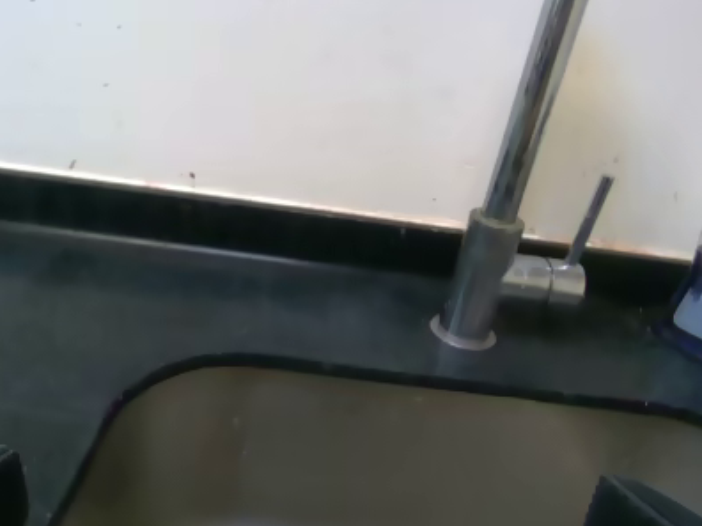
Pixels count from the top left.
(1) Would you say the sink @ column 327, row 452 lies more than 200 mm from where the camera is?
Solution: Yes
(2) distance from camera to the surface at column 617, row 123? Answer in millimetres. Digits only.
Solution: 429
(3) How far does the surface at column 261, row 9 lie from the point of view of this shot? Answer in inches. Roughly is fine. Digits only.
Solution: 15
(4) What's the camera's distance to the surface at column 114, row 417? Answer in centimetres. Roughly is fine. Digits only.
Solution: 27
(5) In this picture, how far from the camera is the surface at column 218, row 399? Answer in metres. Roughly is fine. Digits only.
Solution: 0.31
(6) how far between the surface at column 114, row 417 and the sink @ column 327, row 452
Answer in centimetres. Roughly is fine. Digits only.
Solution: 11
